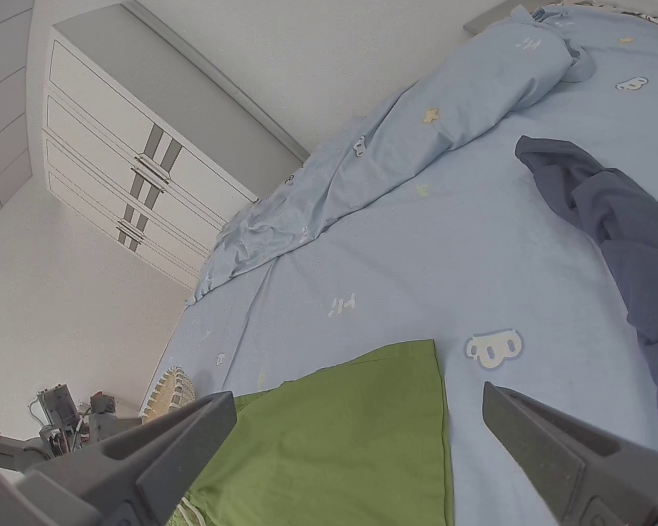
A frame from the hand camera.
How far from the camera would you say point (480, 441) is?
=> 16.6 cm
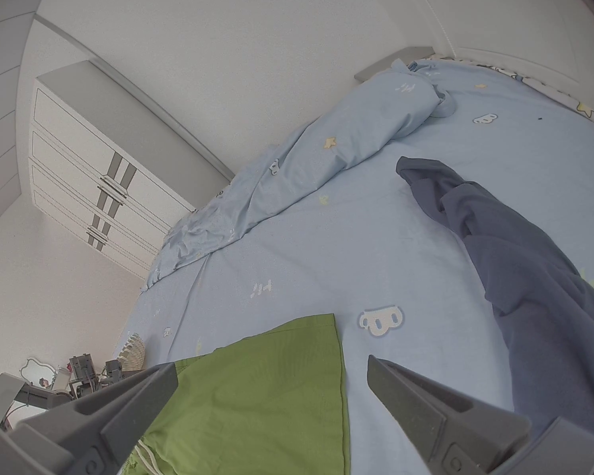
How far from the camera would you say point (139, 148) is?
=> 102.7 cm
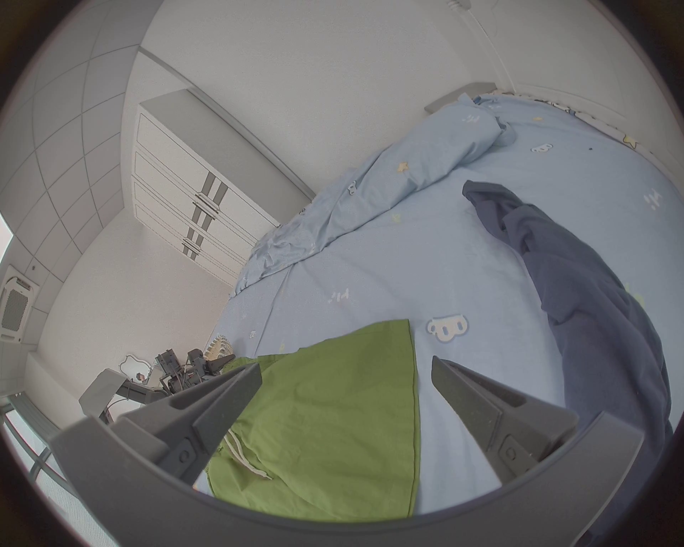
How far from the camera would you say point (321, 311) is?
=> 40.3 cm
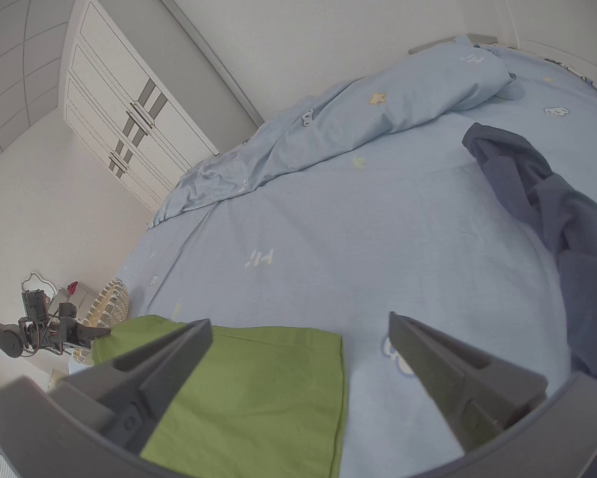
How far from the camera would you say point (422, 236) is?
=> 18.0 cm
